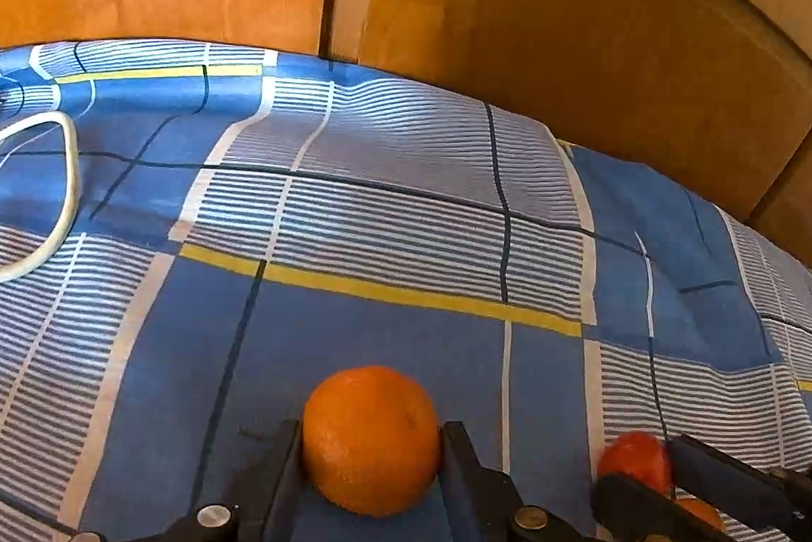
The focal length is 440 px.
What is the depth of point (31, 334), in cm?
12.5
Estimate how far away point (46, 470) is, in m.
0.102
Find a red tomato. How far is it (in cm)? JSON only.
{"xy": [636, 453], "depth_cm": 12.4}
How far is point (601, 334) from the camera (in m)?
0.167
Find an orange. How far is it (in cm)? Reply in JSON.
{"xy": [371, 433], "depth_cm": 10.2}
